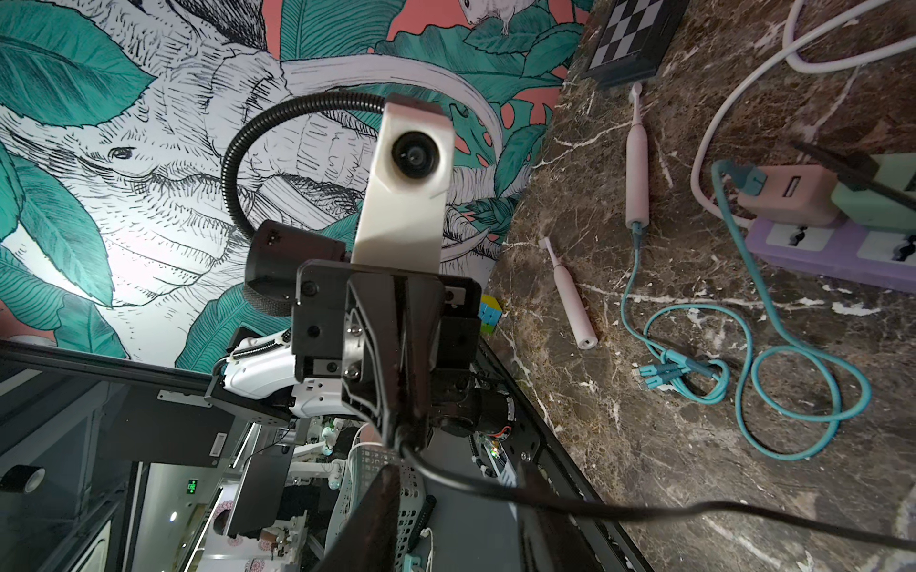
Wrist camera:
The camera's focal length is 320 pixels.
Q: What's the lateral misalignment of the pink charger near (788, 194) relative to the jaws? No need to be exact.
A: right 21 cm
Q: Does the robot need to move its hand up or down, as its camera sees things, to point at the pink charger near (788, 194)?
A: up
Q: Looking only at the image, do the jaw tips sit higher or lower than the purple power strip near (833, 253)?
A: lower
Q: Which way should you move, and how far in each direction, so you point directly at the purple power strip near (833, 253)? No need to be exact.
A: right 25 cm / up 2 cm
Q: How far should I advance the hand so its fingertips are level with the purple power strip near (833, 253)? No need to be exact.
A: 14 cm
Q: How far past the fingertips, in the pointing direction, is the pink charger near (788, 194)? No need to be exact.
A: 15 cm
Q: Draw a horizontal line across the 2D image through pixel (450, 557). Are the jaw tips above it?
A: yes
